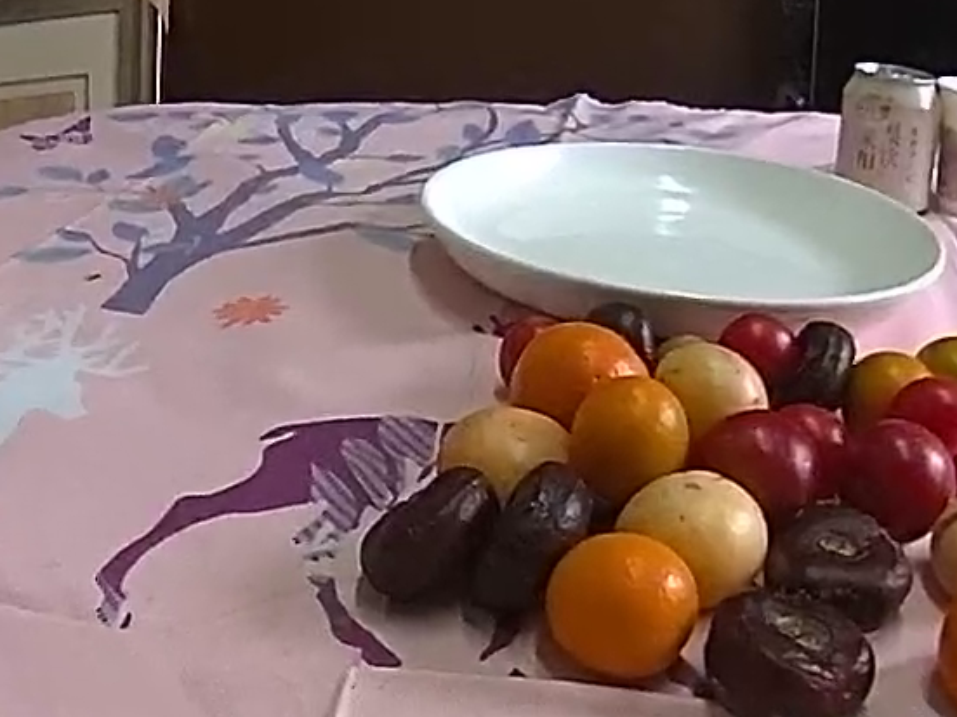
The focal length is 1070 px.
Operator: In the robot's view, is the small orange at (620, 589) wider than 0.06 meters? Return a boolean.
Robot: false
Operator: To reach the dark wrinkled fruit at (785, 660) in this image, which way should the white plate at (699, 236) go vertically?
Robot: down
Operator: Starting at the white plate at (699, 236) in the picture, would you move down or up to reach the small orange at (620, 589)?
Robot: down
